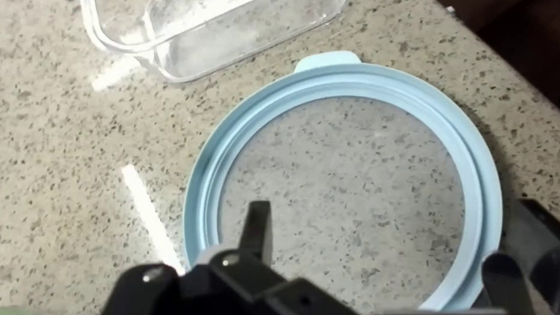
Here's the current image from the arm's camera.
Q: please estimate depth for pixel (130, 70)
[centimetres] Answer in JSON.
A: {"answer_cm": 36.1}
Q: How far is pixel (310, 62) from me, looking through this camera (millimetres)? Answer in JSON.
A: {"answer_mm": 302}
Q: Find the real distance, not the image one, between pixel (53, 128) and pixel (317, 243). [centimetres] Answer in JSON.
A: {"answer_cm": 23.2}
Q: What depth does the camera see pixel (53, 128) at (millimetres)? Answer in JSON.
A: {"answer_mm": 359}
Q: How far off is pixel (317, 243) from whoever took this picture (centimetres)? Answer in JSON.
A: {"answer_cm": 26.4}
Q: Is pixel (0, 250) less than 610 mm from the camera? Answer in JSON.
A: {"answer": true}
